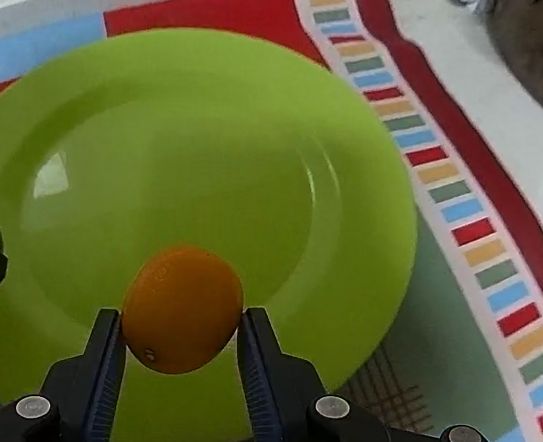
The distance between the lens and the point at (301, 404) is 79 mm.
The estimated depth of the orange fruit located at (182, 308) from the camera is 104 mm.
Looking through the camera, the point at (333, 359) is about 155 mm away.
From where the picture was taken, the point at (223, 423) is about 139 mm away.
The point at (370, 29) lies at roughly 291 mm from the camera.
